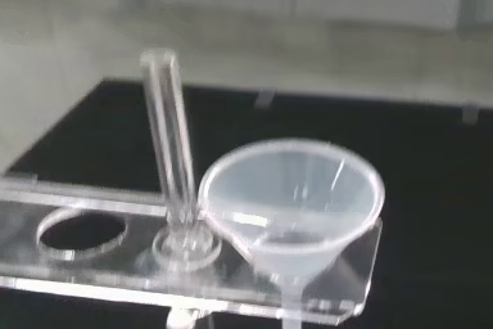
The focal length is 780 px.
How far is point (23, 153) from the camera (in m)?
0.832
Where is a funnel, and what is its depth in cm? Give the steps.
Pixel: (289, 201)
Endpoints: (240, 251), (342, 149)
Size in the image = sqrt((342 - 240)^2 + (251 - 149)^2) = 144 px
Physical size ≈ 7.4 cm
Depth = focal length * physical size / size in the image = 780 * 7.4 / 144 = 40.1 cm
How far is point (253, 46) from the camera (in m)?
1.300
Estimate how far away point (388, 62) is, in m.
1.273
